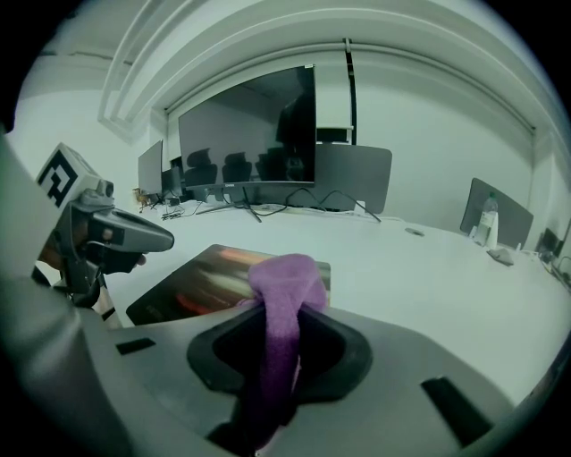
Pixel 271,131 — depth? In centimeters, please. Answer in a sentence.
Relative to the camera, pixel 271,131 sits at a depth of 34.6 cm.
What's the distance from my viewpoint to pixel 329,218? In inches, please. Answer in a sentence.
From where the picture was taken, pixel 329,218 is about 17.5 in away.
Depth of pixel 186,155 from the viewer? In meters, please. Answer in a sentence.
Relative to the camera, pixel 186,155 sits at a depth of 0.490 m.
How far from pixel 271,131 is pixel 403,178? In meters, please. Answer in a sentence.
distance from pixel 403,178 to pixel 271,131 is roughly 0.716 m
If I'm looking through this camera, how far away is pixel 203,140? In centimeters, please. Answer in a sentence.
Pixel 203,140 appears at a camera distance of 43.4 cm.
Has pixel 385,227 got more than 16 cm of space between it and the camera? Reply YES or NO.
YES
